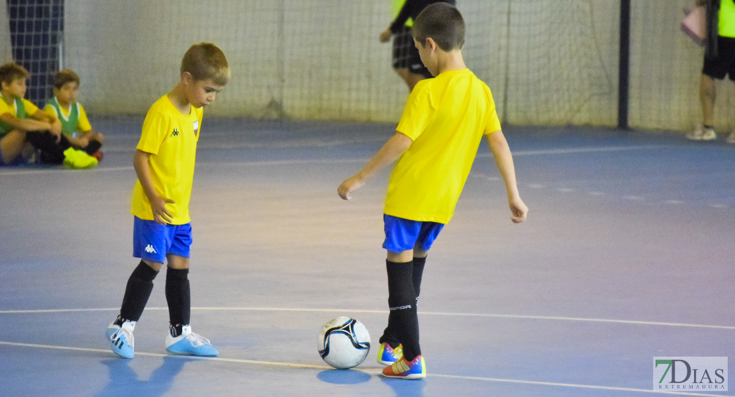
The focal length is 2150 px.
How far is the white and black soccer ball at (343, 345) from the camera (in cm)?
773.0
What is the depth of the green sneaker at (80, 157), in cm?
1928.1
